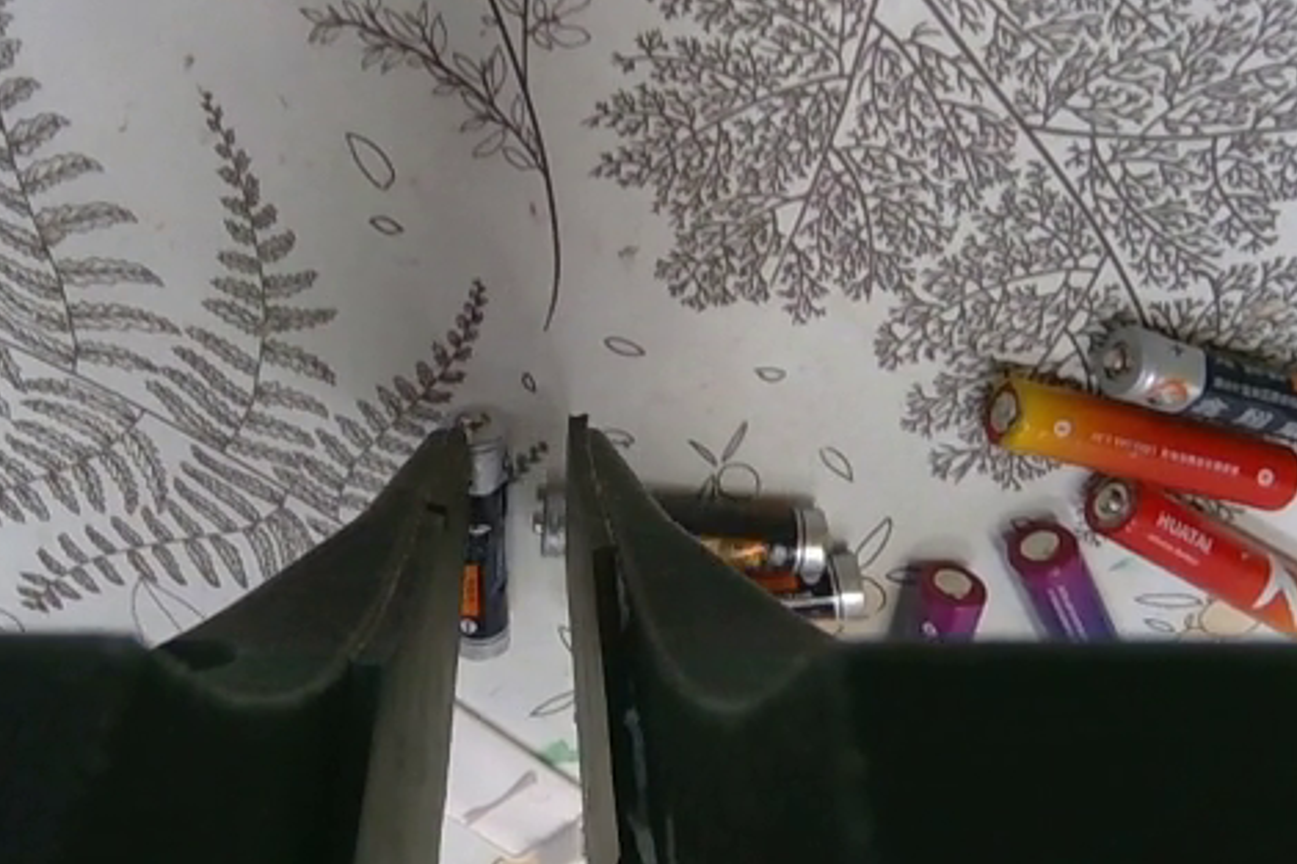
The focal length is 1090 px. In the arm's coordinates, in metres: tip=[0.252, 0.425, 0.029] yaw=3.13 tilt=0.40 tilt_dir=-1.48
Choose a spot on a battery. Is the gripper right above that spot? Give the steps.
Battery: pixel (1141, 368)
Spot straight below the gripper: (519, 409)
Gap right in the image ≈ 0.083 m
Gap up in the image ≈ 0.013 m
Image right, in the arm's axes = (cos(yaw), sin(yaw)) = (cos(3.13), sin(3.13)) = (-1.000, 0.012)
Image up, in the arm's axes = (-sin(yaw), cos(yaw)) = (-0.012, -1.000)
Move = gap right · image right + gap up · image up = 0.083 · (-1.000, 0.012) + 0.013 · (-0.012, -1.000) = (-0.083, -0.012) m
Goal = tip + move = (0.252, 0.425) + (-0.083, -0.012) = (0.169, 0.413) m
Distance to move = √((-0.083)² + (-0.012)²) = 0.084 m
Lined up (within 0.02 m)? 0.084 ≥ 0.02, so no
